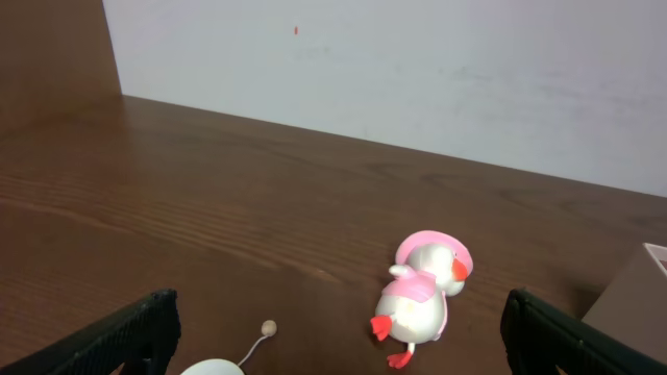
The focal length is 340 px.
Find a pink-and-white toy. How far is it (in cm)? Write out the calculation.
Position in the image: (431, 270)
Endpoints: (387, 285), (446, 313)
Apparent size = sqrt((446 - 387)^2 + (313 - 285)^2) = 65 px
Actual size ≈ 5.0 cm
Distance from the camera = focal length * actual size / apparent size = 340 * 5.0 / 65 = 26.2 cm
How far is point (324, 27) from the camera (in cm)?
54.0
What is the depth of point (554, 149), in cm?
56.5
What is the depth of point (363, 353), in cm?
26.4
